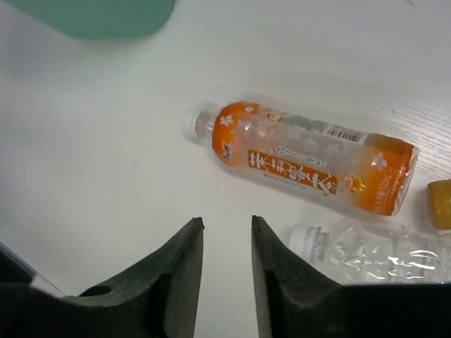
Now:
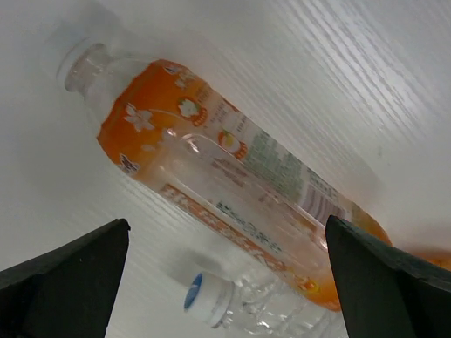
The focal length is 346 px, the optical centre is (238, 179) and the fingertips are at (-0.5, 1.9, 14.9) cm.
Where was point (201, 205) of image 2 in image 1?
[270, 154]
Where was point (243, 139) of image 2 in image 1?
[283, 115]
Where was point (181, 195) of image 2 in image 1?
[258, 154]
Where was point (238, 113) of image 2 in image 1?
[281, 111]
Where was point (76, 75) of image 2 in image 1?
[199, 123]
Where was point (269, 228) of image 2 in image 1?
[311, 152]
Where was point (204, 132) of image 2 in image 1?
[259, 116]
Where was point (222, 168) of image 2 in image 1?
[274, 129]
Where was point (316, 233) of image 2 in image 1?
[342, 144]
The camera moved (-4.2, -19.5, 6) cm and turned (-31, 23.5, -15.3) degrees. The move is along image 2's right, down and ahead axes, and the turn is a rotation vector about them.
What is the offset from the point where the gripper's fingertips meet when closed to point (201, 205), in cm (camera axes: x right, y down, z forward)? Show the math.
Same point in image 1: (270, 154)
Lens distortion: small
Without the rotation = (270, 154) rotated by (31, -23.5, 15.3) degrees = (151, -81)
Disparity in y = -81 - 205 = -286 px
Pixels from centre = -81 - 179 = -260 px
Depth = (focal length * move down - pixels from centre * move ahead) / disparity = (346 * (-19.5) - (-260) * 6) / (-286) = (-6747 - (-1560)) / (-286) = -5187 / (-286) = 18.1 cm
Right of the camera = (x - centre x) * depth / focal length = (201 - 238) * 18.1 / 346 = -1.9 cm
Down from the camera = (y - centre y) * depth / focal length = (205 - 179) * 18.1 / 346 = 1.4 cm
From the fingertips = (right, down, depth) - fingertips = (-1.9, 1.4, 18.1) - (-0.5, 1.9, 14.9) = (-1.4, -0.5, 3.2) cm
Is that point where the fingertips would close? no
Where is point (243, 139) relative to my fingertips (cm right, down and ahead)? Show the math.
Same point in image 1: (283, 115)
Lens distortion: small
Without the rotation = (283, 115) rotated by (31, -23.5, 15.3) degrees = (180, -133)
Disparity in y = -133 - 139 = -272 px
Pixels from centre = -133 - 179 = -312 px
Depth = (focal length * move down - pixels from centre * move ahead) / disparity = (346 * (-19.5) - (-312) * 6) / (-272) = (-6747 - (-1872)) / (-272) = -4875 / (-272) = 17.9 cm
Right of the camera = (x - centre x) * depth / focal length = (243 - 238) * 17.9 / 346 = 0.3 cm
Down from the camera = (y - centre y) * depth / focal length = (139 - 179) * 17.9 / 346 = -2.1 cm
From the fingertips = (right, down, depth) - fingertips = (0.3, -2.1, 17.9) - (-0.5, 1.9, 14.9) = (0.8, -4.0, 3.0) cm
Is that point where the fingertips would close? no
